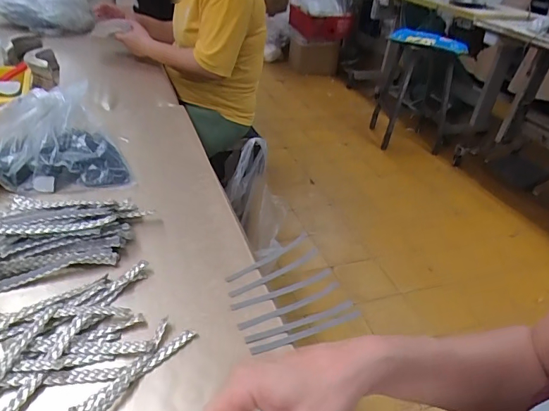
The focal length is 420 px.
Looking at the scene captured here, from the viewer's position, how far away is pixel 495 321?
5.132 feet

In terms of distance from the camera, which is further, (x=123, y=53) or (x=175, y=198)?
(x=123, y=53)

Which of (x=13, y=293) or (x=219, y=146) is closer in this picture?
(x=13, y=293)

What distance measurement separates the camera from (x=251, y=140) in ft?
4.06

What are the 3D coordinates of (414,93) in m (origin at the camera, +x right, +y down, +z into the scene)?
(0.856, -0.683, 2.564)

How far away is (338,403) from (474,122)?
2.48 m

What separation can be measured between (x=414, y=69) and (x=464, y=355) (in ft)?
7.27

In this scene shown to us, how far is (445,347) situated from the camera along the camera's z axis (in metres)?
0.31

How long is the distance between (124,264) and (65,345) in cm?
12.9

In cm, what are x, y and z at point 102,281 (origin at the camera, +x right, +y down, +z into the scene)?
(-20.3, 9.0, 48.4)

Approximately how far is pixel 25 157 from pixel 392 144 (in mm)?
2057

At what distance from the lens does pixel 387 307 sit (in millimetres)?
1463

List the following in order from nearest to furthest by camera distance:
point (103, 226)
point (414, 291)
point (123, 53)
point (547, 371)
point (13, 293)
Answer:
point (547, 371) < point (13, 293) < point (103, 226) < point (123, 53) < point (414, 291)

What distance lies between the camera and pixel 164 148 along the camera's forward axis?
76.7cm

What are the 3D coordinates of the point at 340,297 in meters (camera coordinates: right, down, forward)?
(0.220, 0.310, 1.409)

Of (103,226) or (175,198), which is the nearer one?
(103,226)

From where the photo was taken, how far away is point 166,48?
1.12 meters

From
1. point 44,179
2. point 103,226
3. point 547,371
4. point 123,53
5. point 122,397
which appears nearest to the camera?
point 547,371

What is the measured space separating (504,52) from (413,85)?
0.50 meters

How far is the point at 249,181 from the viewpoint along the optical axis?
4.405 feet

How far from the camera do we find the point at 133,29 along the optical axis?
116.9 cm

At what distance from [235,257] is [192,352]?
0.15 meters

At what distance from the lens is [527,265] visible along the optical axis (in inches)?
67.30
